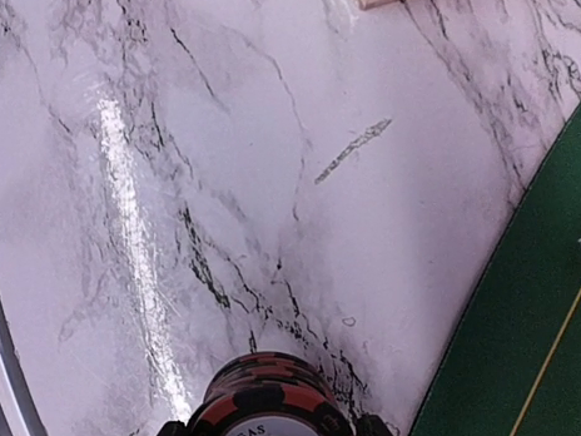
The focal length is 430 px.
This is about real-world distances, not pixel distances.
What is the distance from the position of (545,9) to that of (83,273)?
17.6 cm

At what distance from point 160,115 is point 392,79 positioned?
6.8cm

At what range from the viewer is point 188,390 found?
12.0 centimetres

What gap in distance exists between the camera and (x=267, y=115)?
0.391ft

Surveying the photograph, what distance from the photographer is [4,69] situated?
0.382 feet

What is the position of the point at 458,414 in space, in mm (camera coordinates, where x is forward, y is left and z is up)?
(121, -54, -62)

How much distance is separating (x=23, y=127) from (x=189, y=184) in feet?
0.196

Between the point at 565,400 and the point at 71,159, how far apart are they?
18.2cm

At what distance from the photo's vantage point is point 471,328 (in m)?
0.121

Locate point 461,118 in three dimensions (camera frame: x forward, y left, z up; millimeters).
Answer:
(121, -51, 30)

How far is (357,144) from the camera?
12.0 cm

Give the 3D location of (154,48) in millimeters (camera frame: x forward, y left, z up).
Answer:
(118, 40, 51)

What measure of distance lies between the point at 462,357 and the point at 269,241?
0.069 m

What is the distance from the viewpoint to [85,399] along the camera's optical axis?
0.119 m

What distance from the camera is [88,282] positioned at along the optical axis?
11.9cm

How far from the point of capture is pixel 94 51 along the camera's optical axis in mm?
117

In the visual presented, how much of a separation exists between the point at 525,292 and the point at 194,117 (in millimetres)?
114

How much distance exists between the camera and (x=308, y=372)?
0.113 meters
